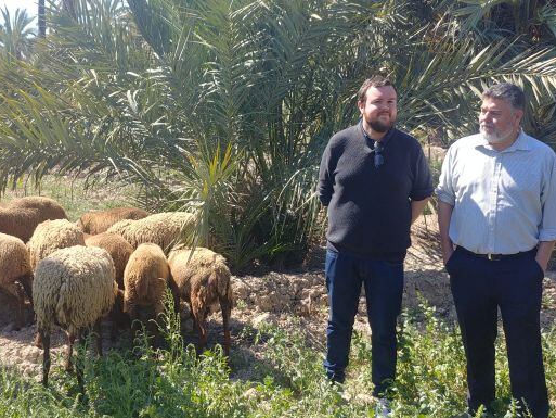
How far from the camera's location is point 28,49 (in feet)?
31.2

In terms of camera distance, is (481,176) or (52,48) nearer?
(481,176)

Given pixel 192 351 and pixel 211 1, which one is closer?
pixel 192 351

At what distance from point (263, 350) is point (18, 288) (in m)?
2.03

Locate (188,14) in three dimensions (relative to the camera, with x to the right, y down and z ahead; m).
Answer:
(-0.79, -1.71, 6.65)

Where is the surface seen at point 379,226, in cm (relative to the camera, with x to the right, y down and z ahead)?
(57, 10, 431)

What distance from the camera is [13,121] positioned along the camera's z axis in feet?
20.8

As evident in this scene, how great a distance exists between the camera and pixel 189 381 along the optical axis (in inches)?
182

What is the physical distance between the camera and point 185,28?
6.86 meters

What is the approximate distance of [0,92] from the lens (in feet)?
22.7

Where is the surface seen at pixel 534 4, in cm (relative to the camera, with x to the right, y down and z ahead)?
(273, -217, 823)

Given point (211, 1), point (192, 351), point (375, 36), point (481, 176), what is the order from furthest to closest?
point (375, 36) → point (211, 1) → point (192, 351) → point (481, 176)

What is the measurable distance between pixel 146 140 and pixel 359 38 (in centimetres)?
233

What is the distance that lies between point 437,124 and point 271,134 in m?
1.55

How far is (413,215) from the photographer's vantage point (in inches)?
181

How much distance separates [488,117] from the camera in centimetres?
408

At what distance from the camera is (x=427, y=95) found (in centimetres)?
699

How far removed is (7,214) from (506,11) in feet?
18.8

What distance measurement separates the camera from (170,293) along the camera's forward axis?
5301 mm

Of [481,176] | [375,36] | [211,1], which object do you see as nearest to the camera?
[481,176]

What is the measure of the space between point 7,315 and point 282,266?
102 inches

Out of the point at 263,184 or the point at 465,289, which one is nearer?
the point at 465,289

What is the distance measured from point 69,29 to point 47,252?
252cm
